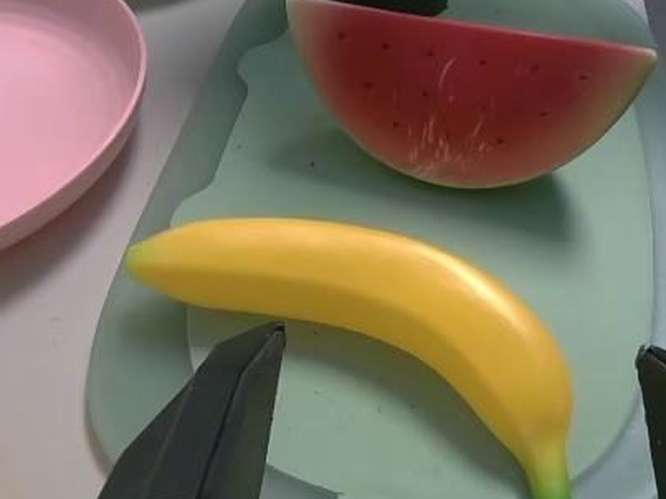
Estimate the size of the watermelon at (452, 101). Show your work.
Actual size ≈ 12.1 cm
Edge pixels: (310, 80), (611, 126)
Size in pixels = √((611 - 310)² + (126 - 80)²) = 304 px
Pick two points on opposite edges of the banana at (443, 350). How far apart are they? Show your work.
Actual size ≈ 13.9 cm
Edge pixels: (212, 219), (568, 422)
Size in pixels = √((568 - 212)² + (422 - 219)²) = 410 px
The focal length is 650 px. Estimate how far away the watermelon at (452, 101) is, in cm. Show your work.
Depth = focal length × actual size / size in pixels = 650 × 12.1 / 304 = 25.9 cm
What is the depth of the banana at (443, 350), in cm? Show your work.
Depth = focal length × actual size / size in pixels = 650 × 13.9 / 410 = 22.0 cm
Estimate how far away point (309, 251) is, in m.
0.224
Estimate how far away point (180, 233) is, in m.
0.224
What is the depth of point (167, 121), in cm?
30.1
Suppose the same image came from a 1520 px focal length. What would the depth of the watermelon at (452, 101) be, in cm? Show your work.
Depth = focal length × actual size / size in pixels = 1520 × 12.1 / 304 = 60.5 cm
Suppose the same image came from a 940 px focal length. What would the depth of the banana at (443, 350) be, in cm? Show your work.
Depth = focal length × actual size / size in pixels = 940 × 13.9 / 410 = 31.9 cm
